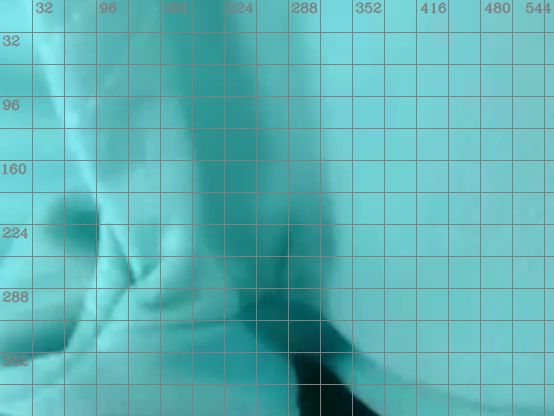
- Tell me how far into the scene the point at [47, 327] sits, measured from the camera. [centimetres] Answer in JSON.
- {"estimate_cm": 12.9}
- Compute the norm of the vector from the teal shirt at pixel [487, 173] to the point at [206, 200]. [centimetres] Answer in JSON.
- {"estimate_cm": 4.2}
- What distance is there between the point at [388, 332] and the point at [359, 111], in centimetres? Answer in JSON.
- {"estimate_cm": 3.4}
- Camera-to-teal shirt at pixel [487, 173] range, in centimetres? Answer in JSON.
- {"estimate_cm": 12.1}
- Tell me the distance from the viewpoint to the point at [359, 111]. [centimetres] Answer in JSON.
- {"estimate_cm": 12.9}
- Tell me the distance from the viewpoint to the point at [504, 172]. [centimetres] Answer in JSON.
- {"estimate_cm": 12.1}
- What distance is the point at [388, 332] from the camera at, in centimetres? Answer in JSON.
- {"estimate_cm": 12.5}
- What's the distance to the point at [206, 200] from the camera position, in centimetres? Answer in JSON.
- {"estimate_cm": 13.1}
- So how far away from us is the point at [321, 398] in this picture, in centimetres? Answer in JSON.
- {"estimate_cm": 12.0}
